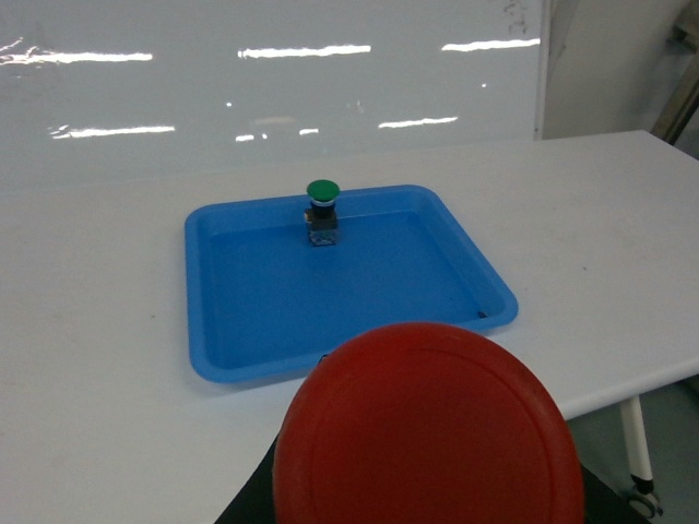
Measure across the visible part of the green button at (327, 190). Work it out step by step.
Real size ~ 3.6 cm
Edge pixels: (307, 190), (339, 190)
Size in the image = 339 - 307 = 32 px
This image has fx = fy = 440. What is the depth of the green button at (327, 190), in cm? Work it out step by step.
Distance from the camera = focal length * real size / size in the image = 440 * 3.6 / 32 = 49.5 cm
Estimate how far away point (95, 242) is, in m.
0.52
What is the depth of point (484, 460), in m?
0.06
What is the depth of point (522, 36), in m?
0.78
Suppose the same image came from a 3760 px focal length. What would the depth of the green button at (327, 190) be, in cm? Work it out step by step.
Distance from the camera = focal length * real size / size in the image = 3760 * 3.6 / 32 = 423.0 cm
